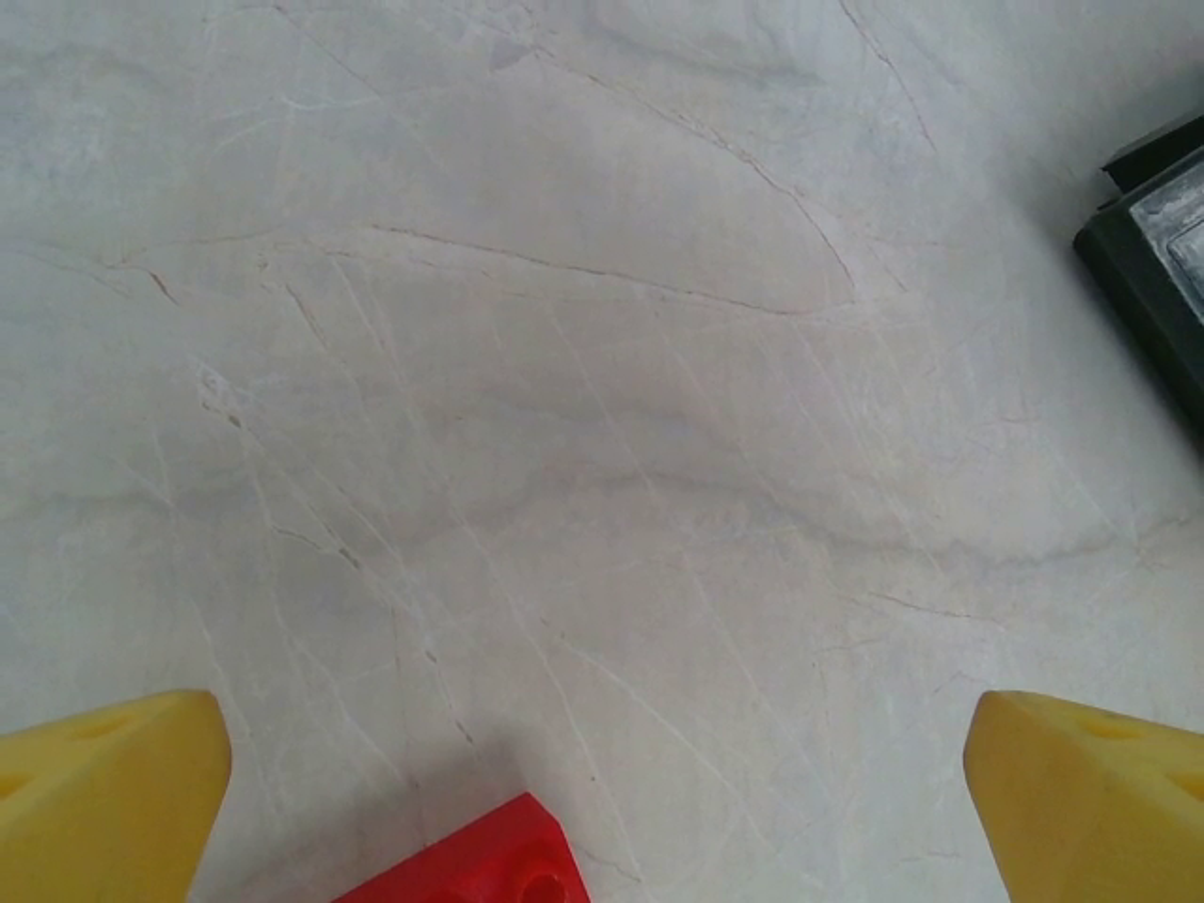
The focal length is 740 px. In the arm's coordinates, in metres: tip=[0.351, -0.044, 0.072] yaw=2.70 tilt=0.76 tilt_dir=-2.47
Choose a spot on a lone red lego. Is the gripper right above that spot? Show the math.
Lone red lego: pixel (478, 862)
Where the gripper would land: (487, 692)
Offset right in the picture: about -0.005 m
Offset up in the picture: about -0.024 m
Picture right, in the arm's axes = (cos(yaw), sin(yaw)) = (cos(2.70), sin(2.70)) = (-0.904, 0.427)
Picture up, in the arm's axes = (-sin(yaw), cos(yaw)) = (-0.427, -0.904)
Move = offset right * picture right + offset up * picture up = -0.005 * (-0.904, 0.427) + (-0.024) * (-0.427, -0.904) = (0.015, 0.020) m
New position = tip + move = (0.351, -0.044) + (0.015, 0.020) = (0.366, -0.024) m
Distance to move = sqrt(0.015^2 + 0.020^2) = 0.025 m
Lined up (within 0.02 m)? 0.025 >= 0.02, so no
